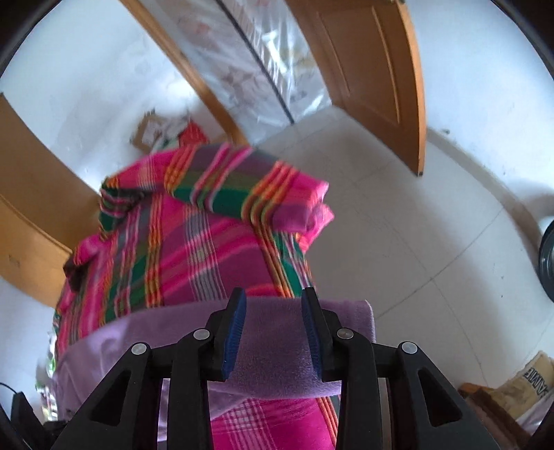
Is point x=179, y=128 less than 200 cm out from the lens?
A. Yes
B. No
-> A. Yes
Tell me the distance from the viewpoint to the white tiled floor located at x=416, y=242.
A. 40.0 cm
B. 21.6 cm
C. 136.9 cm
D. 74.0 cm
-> D. 74.0 cm
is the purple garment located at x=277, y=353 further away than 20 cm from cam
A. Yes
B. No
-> B. No
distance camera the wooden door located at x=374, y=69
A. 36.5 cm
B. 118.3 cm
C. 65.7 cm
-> C. 65.7 cm
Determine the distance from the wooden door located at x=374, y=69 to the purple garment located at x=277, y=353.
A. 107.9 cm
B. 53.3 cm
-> A. 107.9 cm
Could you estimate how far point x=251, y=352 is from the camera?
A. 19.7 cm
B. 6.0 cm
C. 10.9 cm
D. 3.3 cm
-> C. 10.9 cm
